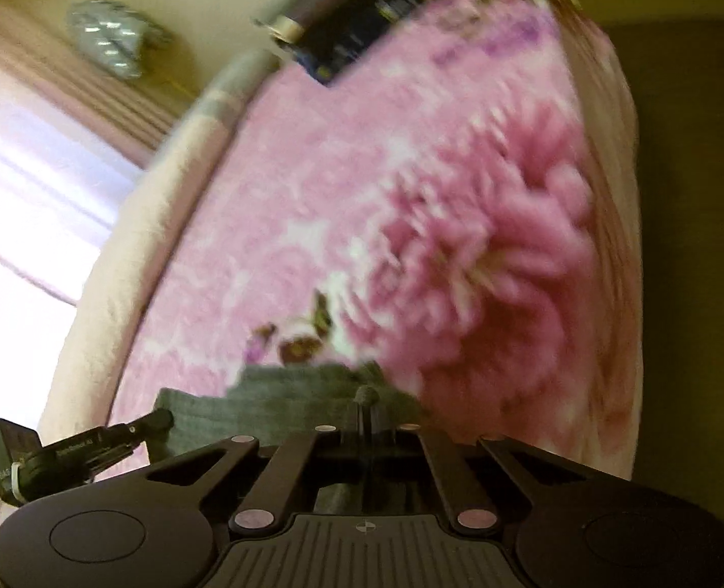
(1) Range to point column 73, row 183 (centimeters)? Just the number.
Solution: 149.9
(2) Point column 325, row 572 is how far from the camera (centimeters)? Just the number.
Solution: 4.3
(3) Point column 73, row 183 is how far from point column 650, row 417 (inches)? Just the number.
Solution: 94.1
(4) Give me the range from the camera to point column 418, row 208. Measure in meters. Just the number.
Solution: 0.278
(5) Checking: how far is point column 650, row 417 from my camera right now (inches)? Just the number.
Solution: 19.3
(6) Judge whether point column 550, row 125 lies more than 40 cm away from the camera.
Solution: nope
